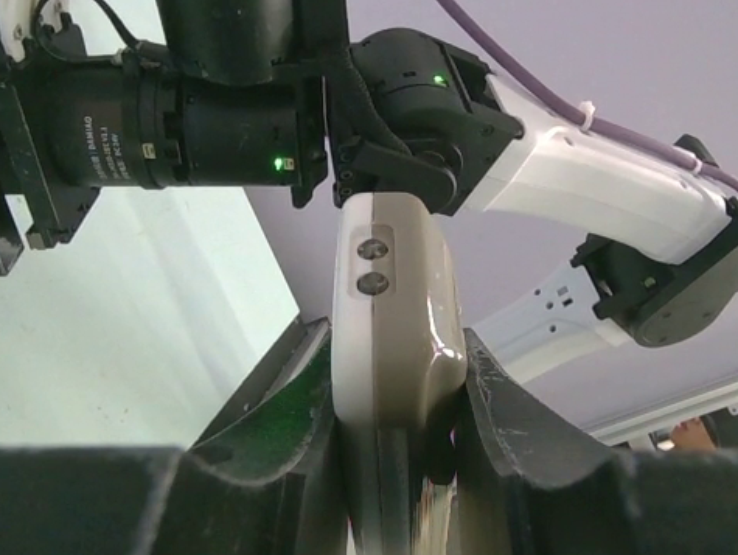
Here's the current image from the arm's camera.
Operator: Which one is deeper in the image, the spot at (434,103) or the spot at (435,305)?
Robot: The spot at (434,103).
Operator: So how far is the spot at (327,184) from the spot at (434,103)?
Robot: 57.1 centimeters.
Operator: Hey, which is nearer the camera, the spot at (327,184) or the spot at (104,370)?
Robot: The spot at (104,370).
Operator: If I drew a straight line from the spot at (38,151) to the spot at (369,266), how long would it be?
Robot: 20.9 centimeters.
